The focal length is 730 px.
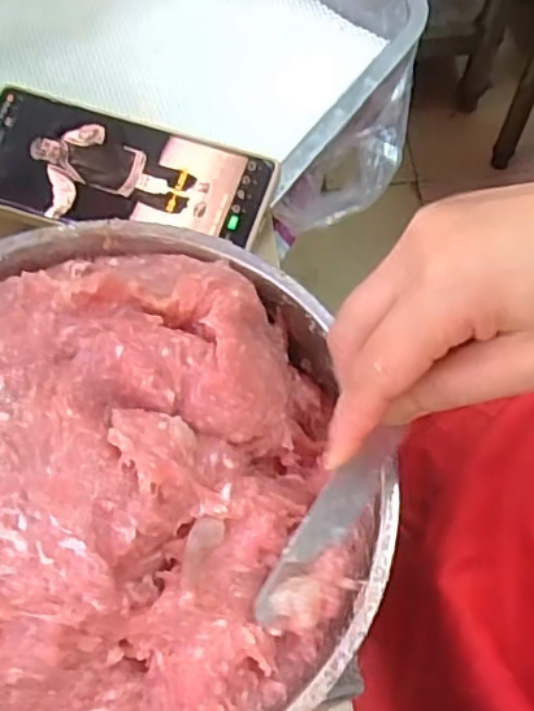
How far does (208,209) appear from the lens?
1.303ft

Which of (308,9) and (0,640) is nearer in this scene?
(0,640)

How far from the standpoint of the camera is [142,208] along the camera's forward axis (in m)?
0.396

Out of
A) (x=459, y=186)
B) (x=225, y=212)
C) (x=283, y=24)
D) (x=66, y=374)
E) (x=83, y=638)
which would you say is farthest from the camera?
(x=459, y=186)

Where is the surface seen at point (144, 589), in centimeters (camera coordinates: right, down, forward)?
(-4.6, 8.9, 27.1)

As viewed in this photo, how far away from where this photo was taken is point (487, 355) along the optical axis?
0.236 meters

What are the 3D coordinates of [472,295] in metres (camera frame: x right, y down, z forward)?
(0.063, -0.018, 0.222)

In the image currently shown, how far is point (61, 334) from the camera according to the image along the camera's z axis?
0.284m

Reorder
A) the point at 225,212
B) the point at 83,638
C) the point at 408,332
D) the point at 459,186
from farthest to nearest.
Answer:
the point at 459,186 > the point at 225,212 > the point at 83,638 > the point at 408,332

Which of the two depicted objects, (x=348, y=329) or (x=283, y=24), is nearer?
(x=348, y=329)

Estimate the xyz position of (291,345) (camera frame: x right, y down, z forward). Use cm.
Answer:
(1.2, -0.4, 34.8)

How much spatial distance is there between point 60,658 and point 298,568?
9.1 centimetres

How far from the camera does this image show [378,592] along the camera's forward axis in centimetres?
27.3

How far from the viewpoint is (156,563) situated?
27.3 centimetres

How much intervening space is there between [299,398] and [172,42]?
297 millimetres

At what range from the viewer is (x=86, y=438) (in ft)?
0.865

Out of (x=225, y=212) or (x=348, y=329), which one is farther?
(x=225, y=212)

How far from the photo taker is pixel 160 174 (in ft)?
1.329

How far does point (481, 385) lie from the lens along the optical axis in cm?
24.2

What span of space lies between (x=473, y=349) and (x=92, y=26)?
15.49 inches

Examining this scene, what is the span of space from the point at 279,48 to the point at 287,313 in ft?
0.815

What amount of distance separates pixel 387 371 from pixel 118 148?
0.797ft

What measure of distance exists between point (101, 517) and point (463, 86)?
4.239 feet
